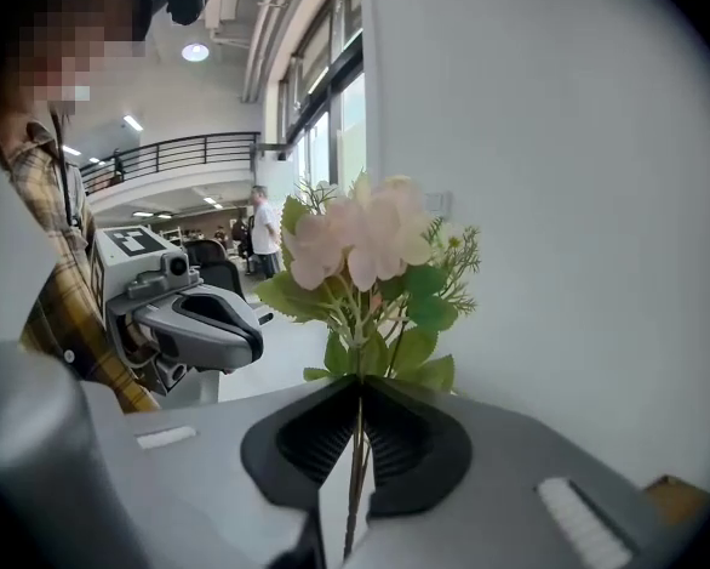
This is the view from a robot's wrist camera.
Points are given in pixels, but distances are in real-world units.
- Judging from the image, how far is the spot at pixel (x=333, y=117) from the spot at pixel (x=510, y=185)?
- About 177.8 cm apart.
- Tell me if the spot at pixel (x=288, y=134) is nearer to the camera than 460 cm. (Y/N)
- Y.
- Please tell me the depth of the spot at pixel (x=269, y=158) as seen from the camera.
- 256.5 cm.
